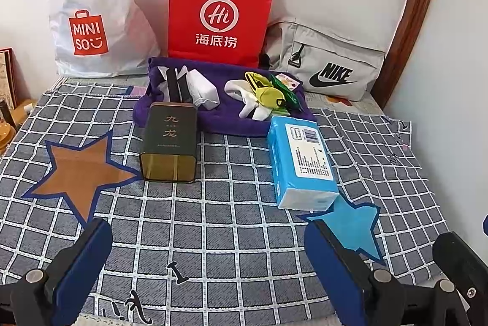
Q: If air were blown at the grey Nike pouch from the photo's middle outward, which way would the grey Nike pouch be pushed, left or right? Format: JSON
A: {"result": "right"}
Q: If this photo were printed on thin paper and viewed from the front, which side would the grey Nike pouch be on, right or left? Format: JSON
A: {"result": "right"}
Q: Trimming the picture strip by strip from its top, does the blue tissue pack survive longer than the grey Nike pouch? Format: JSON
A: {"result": "yes"}
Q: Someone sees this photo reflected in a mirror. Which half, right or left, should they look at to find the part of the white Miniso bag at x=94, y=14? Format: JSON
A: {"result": "right"}
